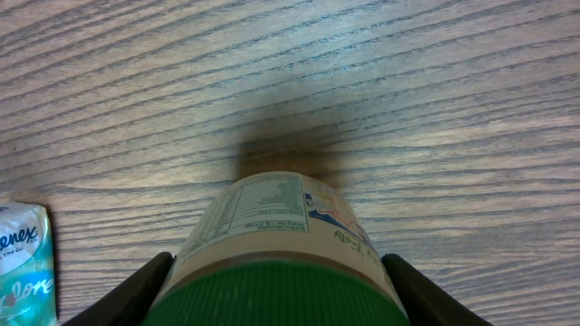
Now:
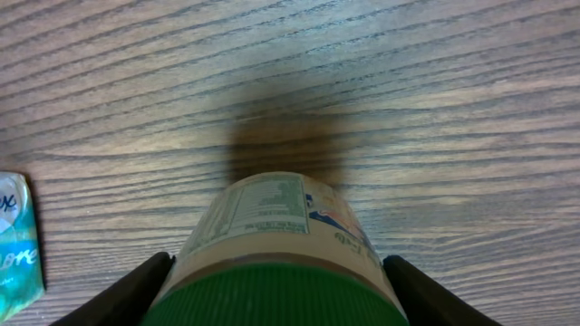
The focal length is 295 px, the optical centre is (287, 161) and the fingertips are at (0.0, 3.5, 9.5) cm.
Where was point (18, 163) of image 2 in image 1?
[40, 195]
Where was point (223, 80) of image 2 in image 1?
[235, 119]
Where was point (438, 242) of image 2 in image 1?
[441, 273]
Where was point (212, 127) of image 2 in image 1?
[224, 163]
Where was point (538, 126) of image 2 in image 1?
[532, 163]
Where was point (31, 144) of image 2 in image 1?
[53, 177]
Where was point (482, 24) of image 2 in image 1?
[475, 70]
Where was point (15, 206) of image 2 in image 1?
[37, 237]
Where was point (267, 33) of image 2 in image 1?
[277, 77]
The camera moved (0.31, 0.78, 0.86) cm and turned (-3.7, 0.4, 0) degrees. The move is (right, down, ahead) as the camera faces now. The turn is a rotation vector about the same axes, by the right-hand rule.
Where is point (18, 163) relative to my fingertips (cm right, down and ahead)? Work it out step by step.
Match in image 1: (40, 195)
Lens distortion: small
With the camera's turn undone = (40, 195) rotated by (3.7, -0.4, 0) degrees = (38, 176)
Shift in x = 38 − 18 = 20 px
Pixels from centre = 38 − 287 = -249 px
Depth = (focal length × move right − pixels from centre × move ahead) / shift = (295 × 0.31 − (-249) × 0.86) / 20 = (91.45 − (-214.14)) / 20 = 305.59 / 20 = 15.3 cm
Right of the camera = (x − centre x) × depth / focal length = (18 − 287) × 15.3 / 295 = -14.0 cm
Down from the camera = (y − centre y) × depth / focal length = (163 − 161) × 15.3 / 295 = 0.1 cm
Offset = (right, down, depth) − fingertips = (-14.0, 0.1, 15.3) − (0.0, 3.5, 9.5) = (-14.0, -3.4, 5.8) cm
Would the fingertips close on that exact spot? no
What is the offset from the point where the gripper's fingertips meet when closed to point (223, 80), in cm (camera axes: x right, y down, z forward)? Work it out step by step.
Match in image 1: (235, 119)
Lens distortion: small, but the point shifts too little to triangulate reliably
Depth ≈ 13.8 cm
Right of the camera = (x − centre x) × depth / focal length = (223 − 287) × 13.8 / 295 = -3.0 cm
Down from the camera = (y − centre y) × depth / focal length = (80 − 161) × 13.8 / 295 = -3.8 cm
Offset = (right, down, depth) − fingertips = (-3.0, -3.8, 13.8) − (0.0, 3.5, 9.5) = (-3.0, -7.3, 4.3) cm
Would the fingertips close on that exact spot? no
